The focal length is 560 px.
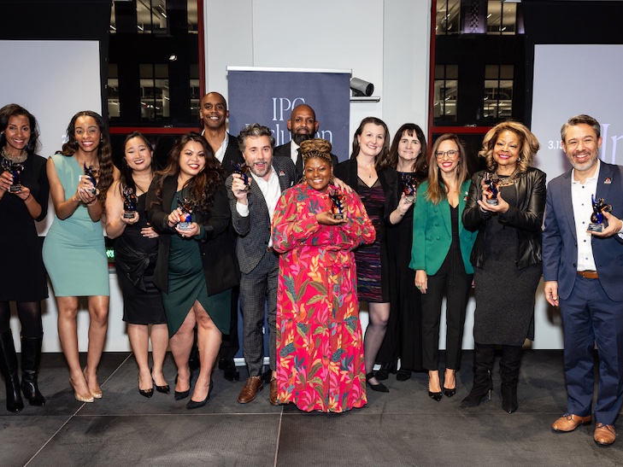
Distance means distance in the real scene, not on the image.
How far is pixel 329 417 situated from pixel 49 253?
7.00 ft

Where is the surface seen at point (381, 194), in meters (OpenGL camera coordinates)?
(0.48, 0.27, -3.84)

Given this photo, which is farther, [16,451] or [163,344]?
[163,344]

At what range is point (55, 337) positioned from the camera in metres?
5.12

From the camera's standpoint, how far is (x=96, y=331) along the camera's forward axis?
3856mm

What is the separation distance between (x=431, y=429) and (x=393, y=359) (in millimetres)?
898

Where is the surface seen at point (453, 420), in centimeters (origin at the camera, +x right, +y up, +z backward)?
(90, -119, -355)

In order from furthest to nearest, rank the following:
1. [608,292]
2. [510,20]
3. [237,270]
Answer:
[510,20]
[237,270]
[608,292]

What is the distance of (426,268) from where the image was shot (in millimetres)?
3851

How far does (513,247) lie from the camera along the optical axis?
3534 millimetres

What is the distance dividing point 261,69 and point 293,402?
2.63 metres

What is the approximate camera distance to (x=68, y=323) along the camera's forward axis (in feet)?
12.4

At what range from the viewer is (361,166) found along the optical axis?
154 inches

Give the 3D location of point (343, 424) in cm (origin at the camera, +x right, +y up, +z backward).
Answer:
(20, -119, -347)

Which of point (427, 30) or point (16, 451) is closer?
point (16, 451)

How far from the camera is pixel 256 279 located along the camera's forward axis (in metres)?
3.80

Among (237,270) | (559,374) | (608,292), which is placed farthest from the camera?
(559,374)

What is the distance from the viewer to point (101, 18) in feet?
15.7

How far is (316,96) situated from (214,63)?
3.60ft

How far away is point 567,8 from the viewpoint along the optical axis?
477 centimetres

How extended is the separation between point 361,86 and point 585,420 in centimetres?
310

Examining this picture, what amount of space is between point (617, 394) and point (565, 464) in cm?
57

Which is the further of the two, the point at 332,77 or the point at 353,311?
the point at 332,77
